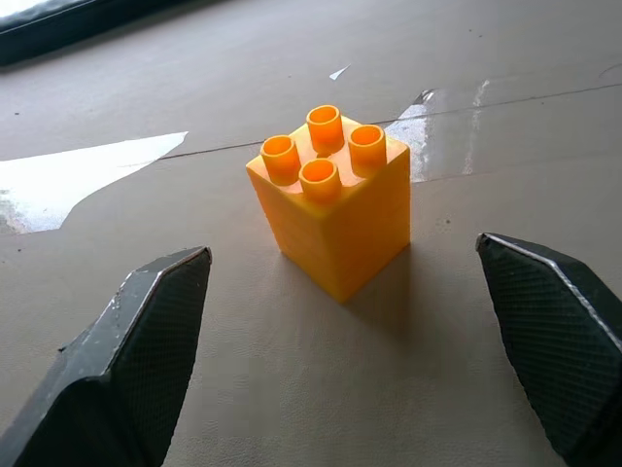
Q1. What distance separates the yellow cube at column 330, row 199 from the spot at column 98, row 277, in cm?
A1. 10.4 centimetres.

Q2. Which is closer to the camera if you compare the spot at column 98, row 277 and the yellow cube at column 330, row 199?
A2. The yellow cube at column 330, row 199.

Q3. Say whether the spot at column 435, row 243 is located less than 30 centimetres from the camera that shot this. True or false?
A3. True.

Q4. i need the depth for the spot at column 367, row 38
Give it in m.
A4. 0.242 metres.

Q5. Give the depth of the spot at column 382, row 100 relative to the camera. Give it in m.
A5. 0.186 metres.

